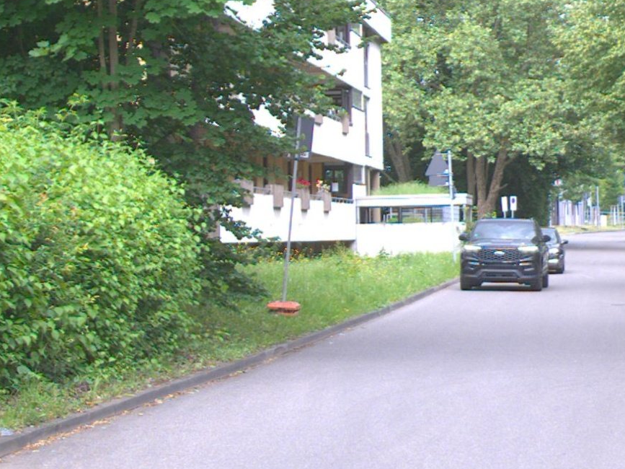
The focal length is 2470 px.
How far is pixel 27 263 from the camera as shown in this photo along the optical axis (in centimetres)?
1917

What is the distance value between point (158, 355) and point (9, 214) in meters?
5.18

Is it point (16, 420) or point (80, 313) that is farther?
point (80, 313)

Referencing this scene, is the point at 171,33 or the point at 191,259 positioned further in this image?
the point at 171,33

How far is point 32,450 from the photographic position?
17255 millimetres

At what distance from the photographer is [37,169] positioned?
837 inches

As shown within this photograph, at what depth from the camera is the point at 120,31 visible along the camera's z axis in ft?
92.2

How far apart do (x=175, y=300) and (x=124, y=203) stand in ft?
5.80

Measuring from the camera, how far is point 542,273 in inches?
2329

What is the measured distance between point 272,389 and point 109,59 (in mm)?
4898

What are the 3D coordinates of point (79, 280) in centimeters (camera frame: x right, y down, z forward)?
(-193, 38, 2057)

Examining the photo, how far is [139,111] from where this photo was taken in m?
28.4

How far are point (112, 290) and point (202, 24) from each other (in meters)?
5.93

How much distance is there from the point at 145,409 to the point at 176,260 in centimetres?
385

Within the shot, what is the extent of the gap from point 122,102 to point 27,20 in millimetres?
1431

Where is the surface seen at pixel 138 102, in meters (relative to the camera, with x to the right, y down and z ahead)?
(-1.99, -1.49, 28.42)

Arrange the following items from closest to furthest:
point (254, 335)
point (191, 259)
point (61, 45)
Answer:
point (191, 259)
point (61, 45)
point (254, 335)

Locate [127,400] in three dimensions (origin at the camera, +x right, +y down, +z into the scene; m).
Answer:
(-1.57, 1.41, 21.07)

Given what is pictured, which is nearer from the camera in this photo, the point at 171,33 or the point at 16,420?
the point at 16,420

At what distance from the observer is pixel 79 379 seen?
20.8 m

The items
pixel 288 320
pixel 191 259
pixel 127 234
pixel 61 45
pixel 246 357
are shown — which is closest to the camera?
pixel 127 234

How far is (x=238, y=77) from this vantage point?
29139 mm

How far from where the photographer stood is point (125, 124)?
28322 mm
